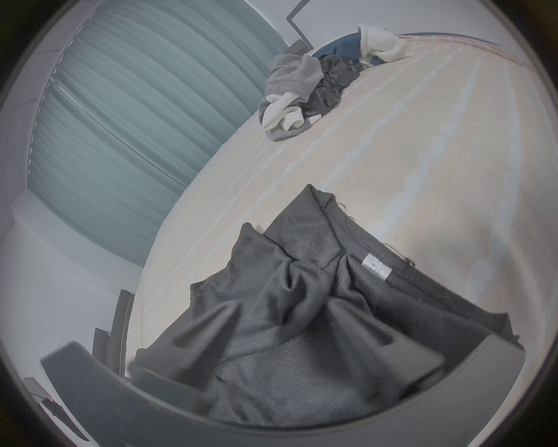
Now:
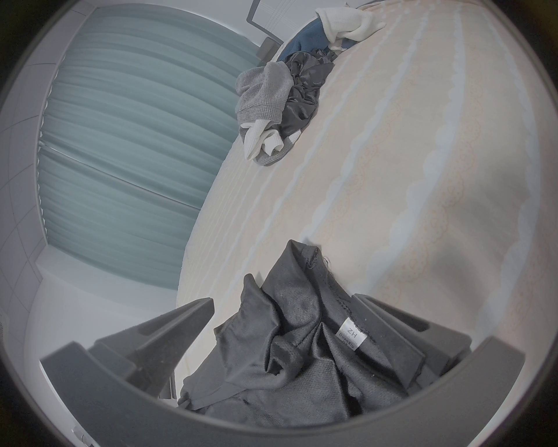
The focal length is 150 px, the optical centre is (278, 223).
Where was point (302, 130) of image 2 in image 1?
[322, 115]
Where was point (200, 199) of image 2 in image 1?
[191, 177]
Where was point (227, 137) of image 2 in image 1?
[234, 123]
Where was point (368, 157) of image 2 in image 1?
[385, 135]
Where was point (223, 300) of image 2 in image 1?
[202, 263]
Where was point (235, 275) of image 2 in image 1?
[224, 236]
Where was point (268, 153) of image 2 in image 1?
[285, 128]
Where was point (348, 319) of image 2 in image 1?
[369, 254]
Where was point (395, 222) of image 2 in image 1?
[409, 175]
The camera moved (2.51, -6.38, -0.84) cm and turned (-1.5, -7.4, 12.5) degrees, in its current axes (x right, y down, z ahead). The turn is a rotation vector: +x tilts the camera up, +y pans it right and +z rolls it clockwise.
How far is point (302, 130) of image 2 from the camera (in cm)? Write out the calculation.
Match in image 1: (322, 115)
Lens distortion: too large to triangulate
Estimated depth ≈ 23.5 cm
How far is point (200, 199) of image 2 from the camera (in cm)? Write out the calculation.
Match in image 1: (191, 177)
Lens distortion: too large to triangulate
Estimated depth ≈ 150.1 cm
